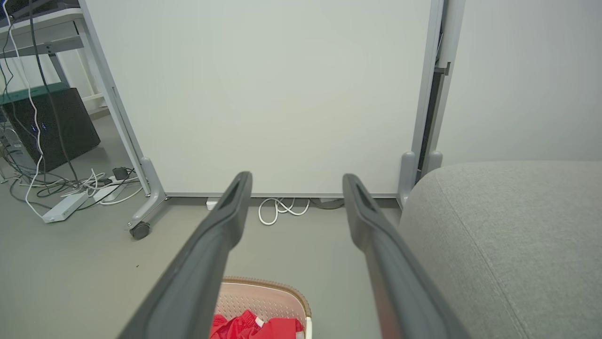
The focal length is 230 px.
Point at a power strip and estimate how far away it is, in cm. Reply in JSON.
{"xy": [64, 207], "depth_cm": 100.7}
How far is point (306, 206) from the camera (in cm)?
91.2
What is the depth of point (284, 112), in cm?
71.5
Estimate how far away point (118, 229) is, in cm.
88.7
